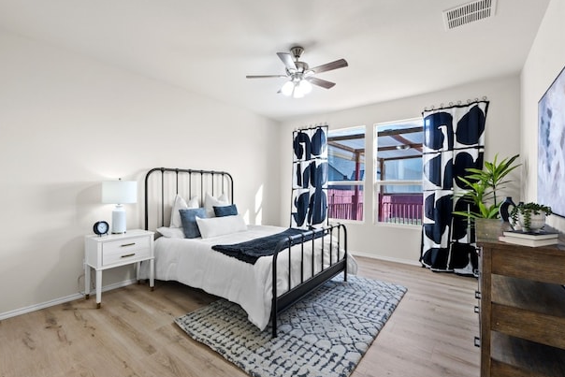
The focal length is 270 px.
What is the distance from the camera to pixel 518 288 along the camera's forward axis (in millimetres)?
1696

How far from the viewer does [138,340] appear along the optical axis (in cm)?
214

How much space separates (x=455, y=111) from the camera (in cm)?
393

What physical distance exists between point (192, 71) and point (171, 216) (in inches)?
76.1

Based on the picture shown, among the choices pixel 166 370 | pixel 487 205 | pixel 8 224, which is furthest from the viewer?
pixel 487 205

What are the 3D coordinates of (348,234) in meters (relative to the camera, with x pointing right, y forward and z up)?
(1.22, 5.02, -0.85)

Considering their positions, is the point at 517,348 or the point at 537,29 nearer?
the point at 517,348

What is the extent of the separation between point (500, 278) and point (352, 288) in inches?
63.8

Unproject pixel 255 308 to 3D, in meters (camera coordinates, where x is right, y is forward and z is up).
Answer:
(-0.22, 2.25, -1.00)

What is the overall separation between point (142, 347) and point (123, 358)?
0.15 meters

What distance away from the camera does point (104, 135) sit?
3.12m

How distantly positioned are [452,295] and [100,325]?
12.1ft

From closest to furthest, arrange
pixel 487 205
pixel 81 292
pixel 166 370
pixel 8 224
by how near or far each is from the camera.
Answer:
pixel 166 370
pixel 8 224
pixel 81 292
pixel 487 205

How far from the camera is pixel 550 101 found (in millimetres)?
1981

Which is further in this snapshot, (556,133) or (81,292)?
(81,292)

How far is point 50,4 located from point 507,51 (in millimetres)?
4349

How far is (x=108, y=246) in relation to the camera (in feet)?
9.04

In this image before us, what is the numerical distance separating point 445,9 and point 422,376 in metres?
2.76

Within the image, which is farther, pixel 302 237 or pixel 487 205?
pixel 487 205

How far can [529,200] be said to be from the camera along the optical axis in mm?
2906

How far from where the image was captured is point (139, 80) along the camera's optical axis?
3.46 meters

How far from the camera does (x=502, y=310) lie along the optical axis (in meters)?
1.37

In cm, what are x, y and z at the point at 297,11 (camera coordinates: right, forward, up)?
(13, 221, 146)
